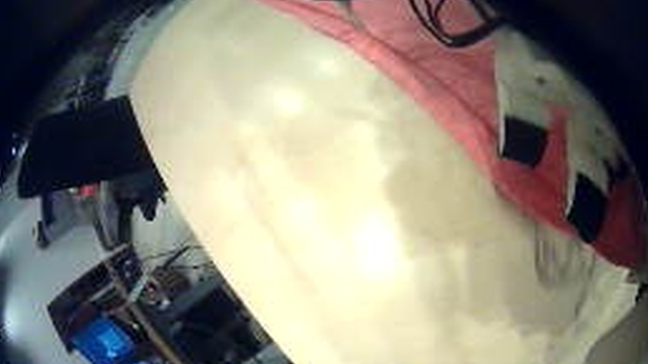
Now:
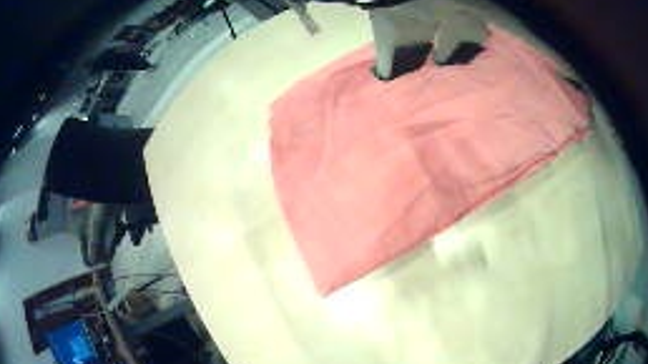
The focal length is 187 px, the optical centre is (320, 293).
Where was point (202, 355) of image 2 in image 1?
[240, 320]
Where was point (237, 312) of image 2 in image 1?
[340, 335]
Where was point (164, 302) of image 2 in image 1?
[195, 277]
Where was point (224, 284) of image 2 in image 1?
[316, 291]
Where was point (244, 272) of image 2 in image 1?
[375, 273]
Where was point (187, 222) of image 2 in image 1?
[213, 171]
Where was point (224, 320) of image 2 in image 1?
[310, 340]
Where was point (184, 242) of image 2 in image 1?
[213, 212]
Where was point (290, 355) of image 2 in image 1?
out of view
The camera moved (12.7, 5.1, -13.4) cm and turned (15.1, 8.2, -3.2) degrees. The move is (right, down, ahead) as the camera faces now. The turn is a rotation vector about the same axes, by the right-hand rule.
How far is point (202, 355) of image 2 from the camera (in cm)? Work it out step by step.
In image 1: (240, 320)
Lens distortion: too large to triangulate
Depth by eye ≈ 172.1 cm
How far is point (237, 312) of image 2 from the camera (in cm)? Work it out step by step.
In image 1: (340, 335)
Lens distortion: small
With the camera's turn undone = (340, 335) rotated by (-15.1, -8.2, 3.2) degrees = (310, 392)
Parallax in y = 392 - 312 = 80 px
Pixels from centre = 392 - 293 = 99 px
Depth = (focal length × move down - pixels from centre × move ahead) / parallax = (187 × 5.1 - 99 × (-13.4)) / 80 = (953.7 - (-1326.6)) / 80 = 2280.3 / 80 = 28.5 cm
